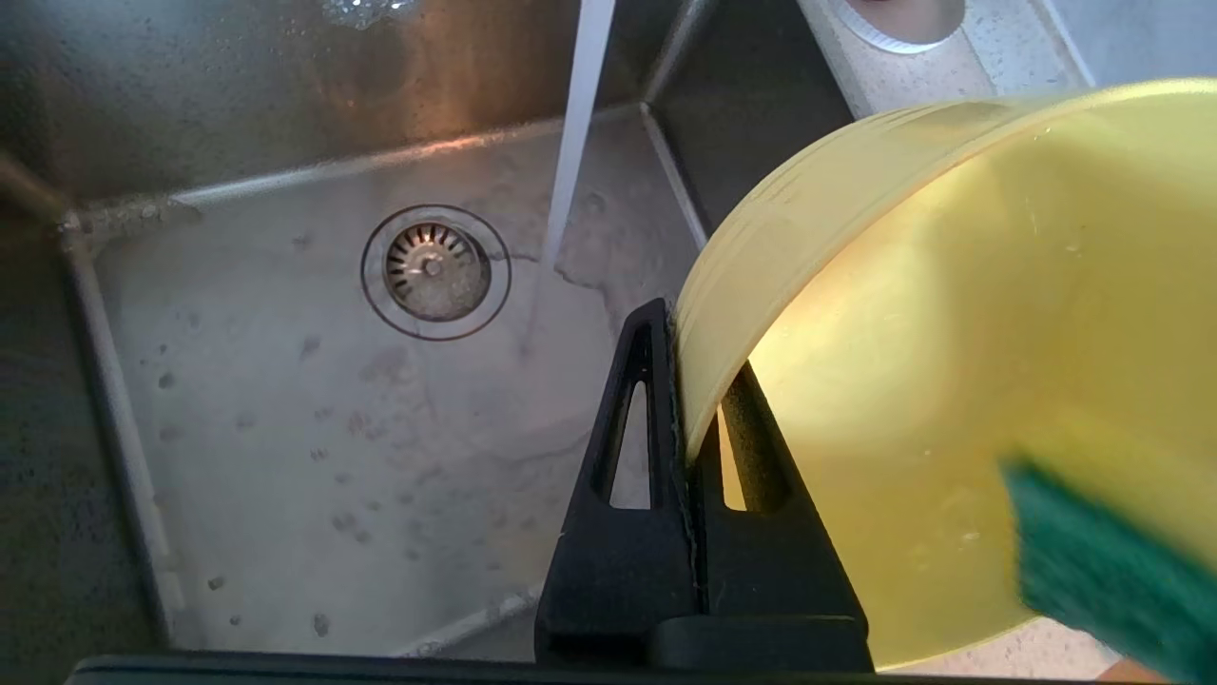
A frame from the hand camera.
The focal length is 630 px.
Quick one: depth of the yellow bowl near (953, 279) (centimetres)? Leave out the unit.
15.0
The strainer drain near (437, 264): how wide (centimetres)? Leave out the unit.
11.9
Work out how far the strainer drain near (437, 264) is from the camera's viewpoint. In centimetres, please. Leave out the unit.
52.5
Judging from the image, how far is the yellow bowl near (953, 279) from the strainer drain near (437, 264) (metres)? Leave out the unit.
0.442
